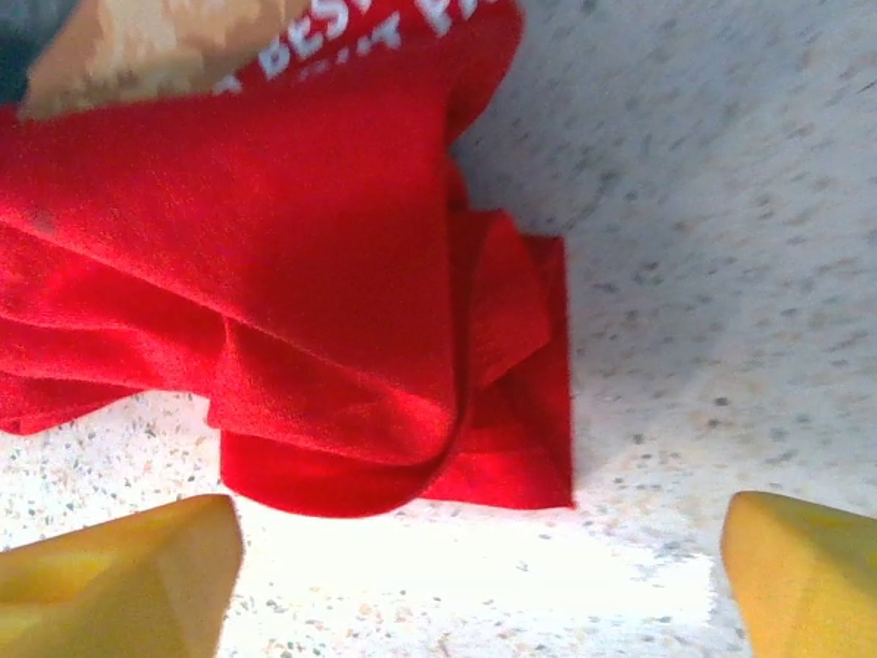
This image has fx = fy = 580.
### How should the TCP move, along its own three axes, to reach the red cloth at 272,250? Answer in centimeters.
3.1 cm to the left / 4.3 cm up / 1.2 cm forward.

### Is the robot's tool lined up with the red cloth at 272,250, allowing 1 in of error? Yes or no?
No

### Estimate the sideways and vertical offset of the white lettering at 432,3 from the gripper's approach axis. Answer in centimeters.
0.8 cm to the left / 7.6 cm up.

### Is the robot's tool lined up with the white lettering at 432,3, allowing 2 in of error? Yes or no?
No

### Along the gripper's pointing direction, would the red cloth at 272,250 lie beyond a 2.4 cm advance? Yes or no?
No

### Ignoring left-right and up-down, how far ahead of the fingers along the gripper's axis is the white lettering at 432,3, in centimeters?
Approx. 3.8 cm.

